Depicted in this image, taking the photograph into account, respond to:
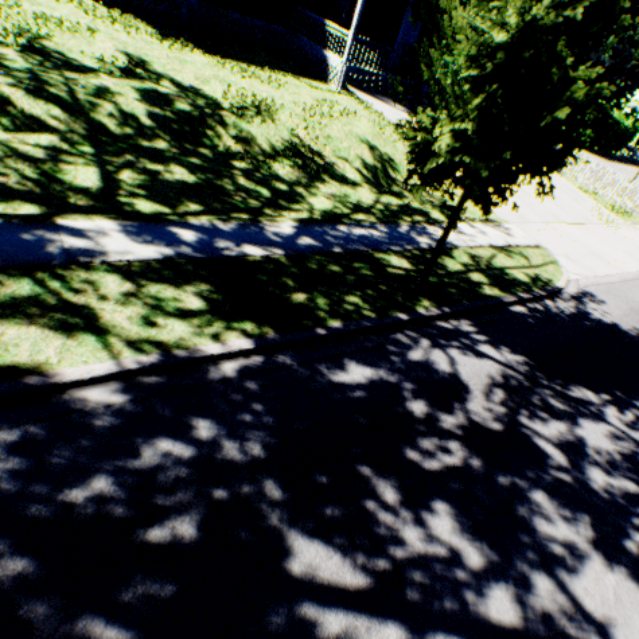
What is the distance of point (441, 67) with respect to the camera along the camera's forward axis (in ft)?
21.2

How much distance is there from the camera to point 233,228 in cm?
817

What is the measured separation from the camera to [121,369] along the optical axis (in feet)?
15.9

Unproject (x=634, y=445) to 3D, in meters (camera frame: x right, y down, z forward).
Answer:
(5.05, 2.03, 6.47)

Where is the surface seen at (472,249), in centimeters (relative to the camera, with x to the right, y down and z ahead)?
(391, -174, 1092)

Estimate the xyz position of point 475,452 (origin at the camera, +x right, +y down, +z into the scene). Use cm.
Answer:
(206, 176, 542)

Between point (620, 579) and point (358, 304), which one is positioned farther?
point (358, 304)

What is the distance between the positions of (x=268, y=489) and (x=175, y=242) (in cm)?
453

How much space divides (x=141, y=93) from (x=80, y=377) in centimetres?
901

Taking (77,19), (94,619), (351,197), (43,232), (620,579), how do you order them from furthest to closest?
1. (77,19)
2. (351,197)
3. (43,232)
4. (620,579)
5. (94,619)

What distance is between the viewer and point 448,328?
7.74 m

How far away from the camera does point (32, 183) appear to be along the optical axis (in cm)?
754

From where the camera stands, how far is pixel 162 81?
12158mm

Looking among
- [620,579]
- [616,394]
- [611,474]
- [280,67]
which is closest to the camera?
[620,579]

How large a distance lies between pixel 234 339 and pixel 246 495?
7.23 feet

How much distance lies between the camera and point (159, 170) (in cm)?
924

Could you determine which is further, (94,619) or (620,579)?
(620,579)

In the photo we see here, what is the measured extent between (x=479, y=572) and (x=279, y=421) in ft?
8.72

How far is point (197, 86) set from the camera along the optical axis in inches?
502

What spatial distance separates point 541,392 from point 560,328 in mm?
2778

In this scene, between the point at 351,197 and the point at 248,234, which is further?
the point at 351,197

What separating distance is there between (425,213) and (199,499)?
10.5 meters

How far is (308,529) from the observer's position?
4.00m
